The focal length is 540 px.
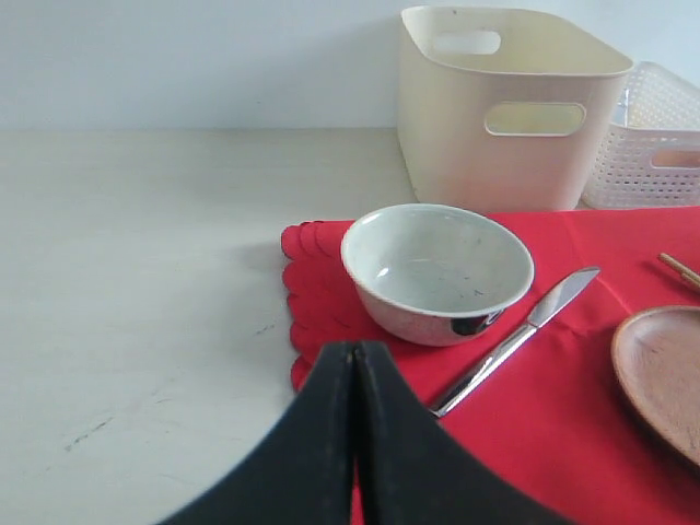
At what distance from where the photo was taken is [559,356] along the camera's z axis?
34.6cm

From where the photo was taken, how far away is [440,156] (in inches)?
18.16

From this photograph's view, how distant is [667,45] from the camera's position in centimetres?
63.6

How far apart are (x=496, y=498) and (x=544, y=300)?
343 millimetres

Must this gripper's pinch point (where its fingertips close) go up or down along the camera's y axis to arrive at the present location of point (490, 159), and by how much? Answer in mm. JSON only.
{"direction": "up", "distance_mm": 97}

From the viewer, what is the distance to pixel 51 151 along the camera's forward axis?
23.03 inches

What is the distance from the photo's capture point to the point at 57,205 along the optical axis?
49.6 cm

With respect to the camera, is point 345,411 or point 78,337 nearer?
point 345,411

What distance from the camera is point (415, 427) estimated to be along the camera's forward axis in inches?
3.20

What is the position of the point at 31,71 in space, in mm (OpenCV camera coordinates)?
(-344, -181, 591)

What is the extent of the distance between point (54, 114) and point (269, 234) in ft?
1.108

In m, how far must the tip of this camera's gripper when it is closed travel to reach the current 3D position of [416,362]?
0.225

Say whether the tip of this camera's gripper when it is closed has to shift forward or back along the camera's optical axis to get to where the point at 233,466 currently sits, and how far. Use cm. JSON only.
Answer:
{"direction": "forward", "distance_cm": 16.8}

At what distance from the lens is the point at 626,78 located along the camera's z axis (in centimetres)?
41.1

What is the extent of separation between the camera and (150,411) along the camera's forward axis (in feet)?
1.031

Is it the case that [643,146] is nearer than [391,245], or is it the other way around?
[391,245]

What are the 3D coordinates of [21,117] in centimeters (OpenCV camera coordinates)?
(-37.1, -13.7, 61.8)

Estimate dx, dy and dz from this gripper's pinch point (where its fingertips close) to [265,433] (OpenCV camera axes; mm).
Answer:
(-48, 78, 183)

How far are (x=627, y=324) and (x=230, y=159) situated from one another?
41.0 cm

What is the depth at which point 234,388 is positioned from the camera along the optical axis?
32.9cm

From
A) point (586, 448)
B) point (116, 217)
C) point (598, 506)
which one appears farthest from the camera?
point (116, 217)

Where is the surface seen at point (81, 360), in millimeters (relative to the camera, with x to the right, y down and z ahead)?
(-169, 77, 344)

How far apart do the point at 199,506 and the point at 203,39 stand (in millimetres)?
597

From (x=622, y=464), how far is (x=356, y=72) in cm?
47.7

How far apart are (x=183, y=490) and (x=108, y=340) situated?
0.417 feet

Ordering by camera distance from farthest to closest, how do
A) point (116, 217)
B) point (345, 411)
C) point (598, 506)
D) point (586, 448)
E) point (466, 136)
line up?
point (116, 217)
point (466, 136)
point (586, 448)
point (598, 506)
point (345, 411)

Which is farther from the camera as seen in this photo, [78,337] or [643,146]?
[643,146]
